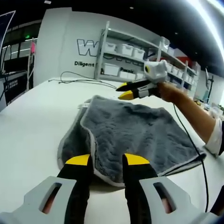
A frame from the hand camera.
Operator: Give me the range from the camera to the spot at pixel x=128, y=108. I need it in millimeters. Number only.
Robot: 345
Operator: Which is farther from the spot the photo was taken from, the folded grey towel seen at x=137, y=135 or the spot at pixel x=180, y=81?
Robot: spot at pixel x=180, y=81
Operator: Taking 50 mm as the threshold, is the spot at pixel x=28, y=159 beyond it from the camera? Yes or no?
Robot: yes
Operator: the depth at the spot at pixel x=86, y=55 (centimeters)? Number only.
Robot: 226.7
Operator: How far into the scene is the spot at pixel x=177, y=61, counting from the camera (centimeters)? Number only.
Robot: 251.7
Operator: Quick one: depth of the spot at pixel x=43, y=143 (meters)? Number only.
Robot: 0.153
